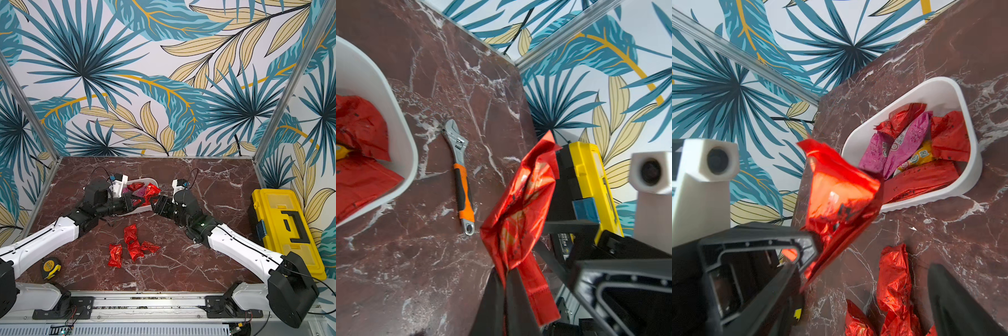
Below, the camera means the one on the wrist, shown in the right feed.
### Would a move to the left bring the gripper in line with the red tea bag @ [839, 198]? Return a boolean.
true

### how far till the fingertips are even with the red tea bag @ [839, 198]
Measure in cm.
Estimated 2.4 cm.

